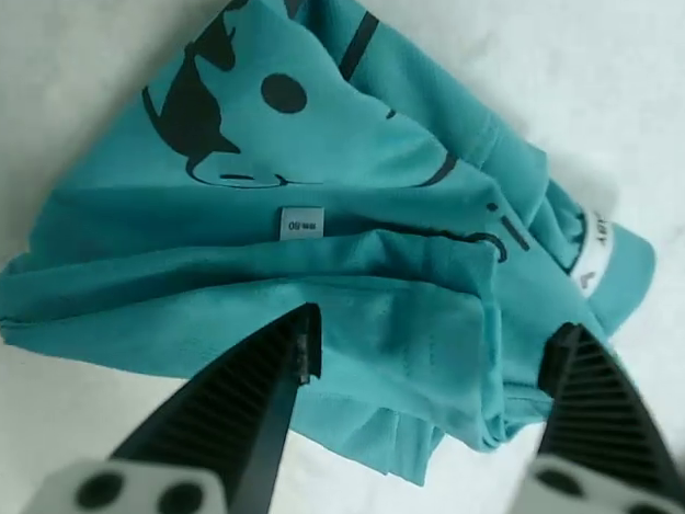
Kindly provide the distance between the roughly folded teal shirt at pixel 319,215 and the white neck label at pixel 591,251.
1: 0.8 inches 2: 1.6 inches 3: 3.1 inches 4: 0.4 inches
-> 3: 3.1 inches
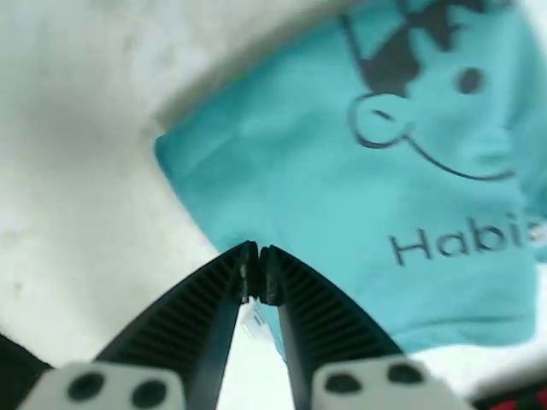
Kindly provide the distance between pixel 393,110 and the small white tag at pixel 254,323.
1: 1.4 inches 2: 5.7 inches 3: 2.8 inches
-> 2: 5.7 inches
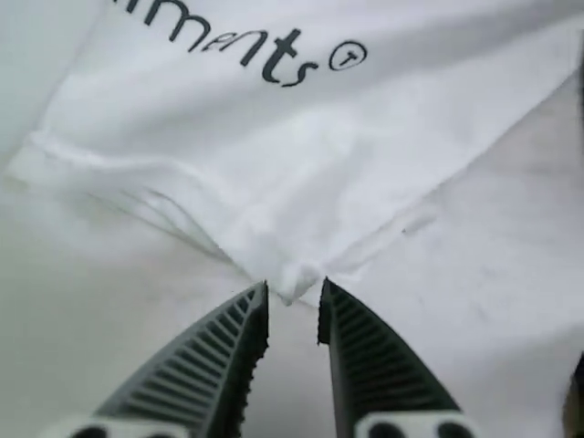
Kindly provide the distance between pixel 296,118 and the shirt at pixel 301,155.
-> 0.6 inches
